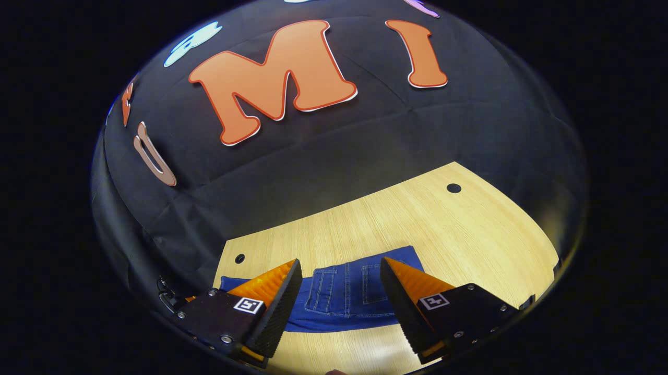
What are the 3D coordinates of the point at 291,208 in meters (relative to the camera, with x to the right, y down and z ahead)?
(-0.155, 0.070, 0.587)

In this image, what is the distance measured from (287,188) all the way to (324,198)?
0.137 meters

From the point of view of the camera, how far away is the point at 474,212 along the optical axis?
371mm

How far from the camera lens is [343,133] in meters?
0.407

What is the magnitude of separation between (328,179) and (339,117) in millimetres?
222

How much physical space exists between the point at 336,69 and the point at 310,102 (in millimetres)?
112

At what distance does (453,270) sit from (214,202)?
0.769m

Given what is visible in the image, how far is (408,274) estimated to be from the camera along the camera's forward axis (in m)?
0.103

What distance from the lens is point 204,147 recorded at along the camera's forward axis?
0.344 meters

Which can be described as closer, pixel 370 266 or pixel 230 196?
pixel 370 266

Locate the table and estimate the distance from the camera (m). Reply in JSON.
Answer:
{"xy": [418, 219], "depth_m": 0.451}

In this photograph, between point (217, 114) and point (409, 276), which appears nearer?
point (409, 276)

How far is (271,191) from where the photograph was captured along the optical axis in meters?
0.507

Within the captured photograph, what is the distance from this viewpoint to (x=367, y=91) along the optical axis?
13.02 inches

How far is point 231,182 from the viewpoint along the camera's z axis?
17.63 inches

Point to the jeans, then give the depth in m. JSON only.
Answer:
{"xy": [347, 294], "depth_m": 0.303}

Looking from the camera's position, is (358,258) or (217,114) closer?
(217,114)

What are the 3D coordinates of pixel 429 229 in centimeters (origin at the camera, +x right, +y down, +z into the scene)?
(26.8, 12.3, 40.7)

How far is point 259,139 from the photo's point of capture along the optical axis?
0.372 metres
